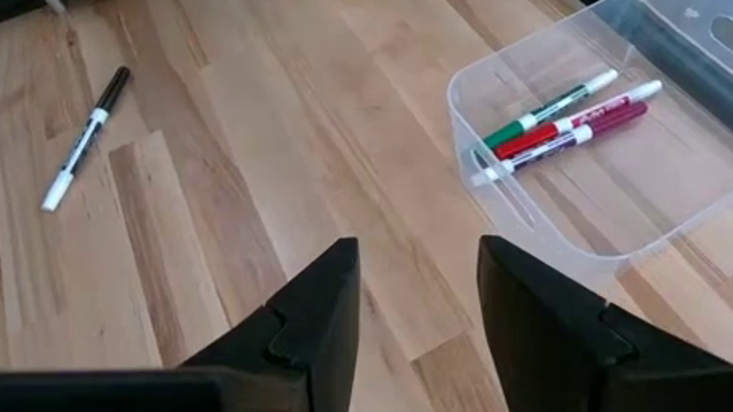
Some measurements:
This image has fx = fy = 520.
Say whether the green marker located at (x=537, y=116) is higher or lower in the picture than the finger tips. higher
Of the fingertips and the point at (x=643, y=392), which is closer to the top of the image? the fingertips
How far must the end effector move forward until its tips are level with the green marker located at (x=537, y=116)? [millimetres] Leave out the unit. 262
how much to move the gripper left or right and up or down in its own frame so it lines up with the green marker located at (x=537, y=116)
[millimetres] 103 to the right / 40 down
